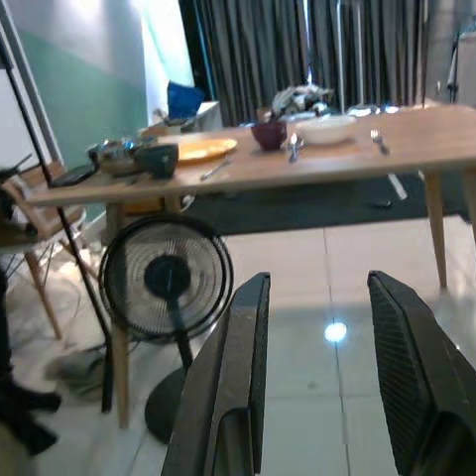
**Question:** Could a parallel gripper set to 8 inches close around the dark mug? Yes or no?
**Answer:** yes

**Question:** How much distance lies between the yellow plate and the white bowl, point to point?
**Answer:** about 12.6 inches

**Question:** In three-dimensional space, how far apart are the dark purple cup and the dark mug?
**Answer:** about 9.9 inches

